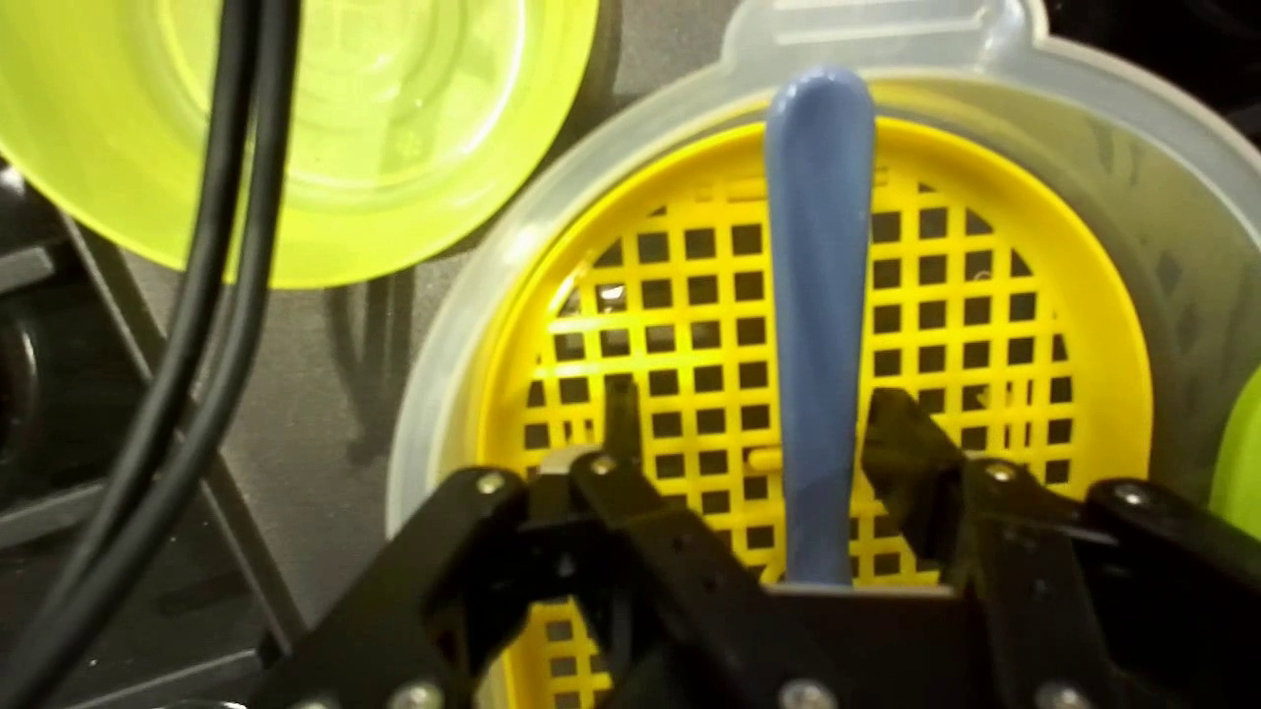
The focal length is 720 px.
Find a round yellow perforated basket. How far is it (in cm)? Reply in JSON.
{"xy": [1107, 296], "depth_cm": 16.2}
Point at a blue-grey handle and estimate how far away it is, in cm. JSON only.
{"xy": [819, 296], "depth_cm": 12.9}
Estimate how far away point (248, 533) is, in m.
0.208
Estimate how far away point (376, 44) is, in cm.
17.5
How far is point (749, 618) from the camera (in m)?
0.079
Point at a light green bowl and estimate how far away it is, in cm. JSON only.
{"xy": [492, 188], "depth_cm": 15.1}
